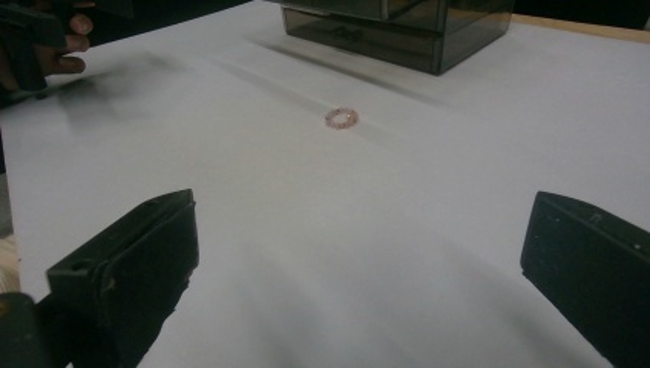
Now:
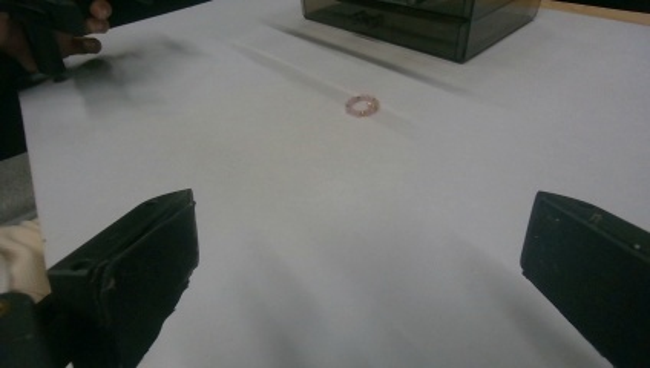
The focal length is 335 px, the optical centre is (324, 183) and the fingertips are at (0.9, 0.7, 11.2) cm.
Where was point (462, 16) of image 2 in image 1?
[435, 30]
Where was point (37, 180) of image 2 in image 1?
[15, 197]
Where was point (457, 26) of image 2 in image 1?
[432, 40]
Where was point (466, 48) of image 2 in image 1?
[441, 61]
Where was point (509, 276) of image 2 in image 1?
[506, 282]
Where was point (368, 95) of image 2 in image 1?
[348, 108]
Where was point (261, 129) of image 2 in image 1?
[243, 142]
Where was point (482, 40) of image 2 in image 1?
[457, 53]
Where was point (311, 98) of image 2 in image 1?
[292, 112]
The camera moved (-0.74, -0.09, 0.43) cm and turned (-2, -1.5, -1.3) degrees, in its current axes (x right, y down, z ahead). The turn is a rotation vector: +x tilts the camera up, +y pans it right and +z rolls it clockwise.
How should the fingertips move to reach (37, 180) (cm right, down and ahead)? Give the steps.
Match in image 1: (15, 197)
Lens distortion: small
Corrected for the turn = (15, 197) rotated by (2, 1.5, 1.3) degrees = (31, 178)
Disparity in x = 31 − 37 = -6 px, too small to triangulate
Estimated depth ≈ 23.7 cm
Right of the camera ≈ -20.6 cm
Down from the camera ≈ -0.2 cm
From the fingertips = (right, down, depth) − fingertips = (-20.6, -0.2, 23.7) − (0.9, 0.7, 11.2) = (-21.5, -0.9, 12.5) cm
If I closed now, would that point be between the fingertips? no
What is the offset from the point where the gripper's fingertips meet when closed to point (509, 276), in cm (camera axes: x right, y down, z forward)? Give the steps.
Match in image 1: (506, 282)
Lens distortion: small
Corrected for the turn = (506, 282) rotated by (2, 1.5, 1.3) degrees = (513, 275)
Disparity in x = 513 − 509 = 4 px, too small to triangulate
Estimated depth ≈ 14.8 cm
Right of the camera ≈ 8.3 cm
Down from the camera ≈ 4.2 cm
From the fingertips = (right, down, depth) − fingertips = (8.3, 4.2, 14.8) − (0.9, 0.7, 11.2) = (7.4, 3.5, 3.6) cm
If I closed now, would that point be between the fingertips? no
